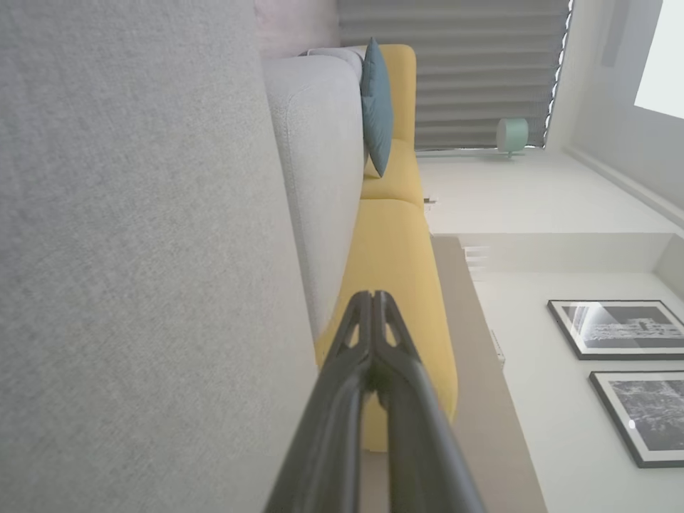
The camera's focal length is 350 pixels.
distance from camera to the surface at [634, 179]? I need it in feet. Answer in JSON. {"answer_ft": 8.3}
Distance of the surface at [388, 191] from the lens? I need it in feet. Answer in JSON. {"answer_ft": 5.9}
I'd like the distance from the camera to the surface at [116, 326]. I need it in feet. Answer in JSON. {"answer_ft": 0.5}
Would the surface at [157, 469] be farther from the viewpoint than the surface at [449, 62]? Answer in JSON. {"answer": false}
Determine whether the surface at [448, 24] is located at a distance greater than 4 ft from the camera. Answer in JSON. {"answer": true}
distance camera the surface at [478, 28]
I need it in feet. Answer in JSON. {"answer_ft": 10.2}
